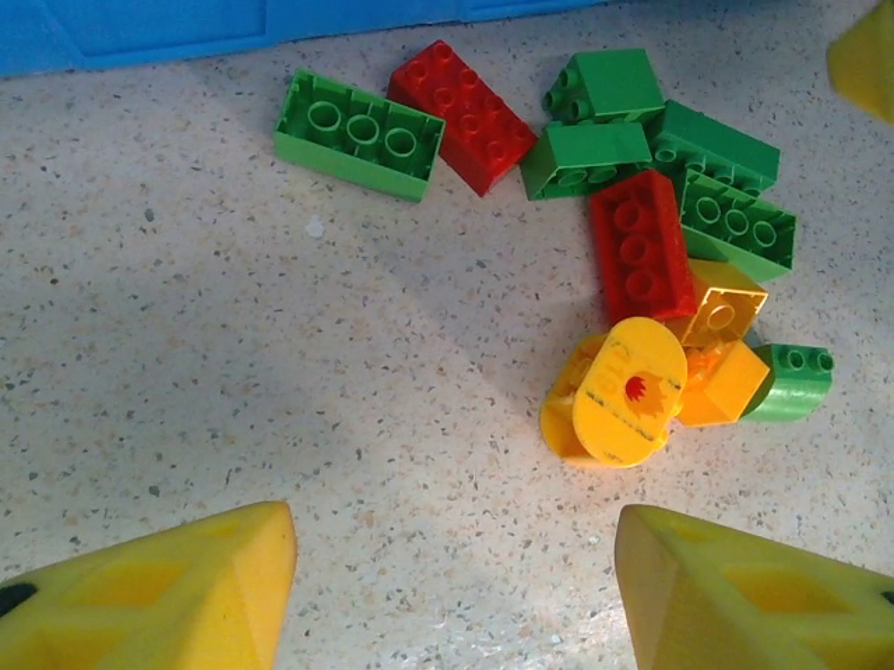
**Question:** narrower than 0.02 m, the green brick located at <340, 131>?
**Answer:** No.

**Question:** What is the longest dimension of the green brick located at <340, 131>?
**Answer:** It's about 0.064 m long.

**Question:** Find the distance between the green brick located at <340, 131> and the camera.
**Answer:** Its depth is about 0.220 m.

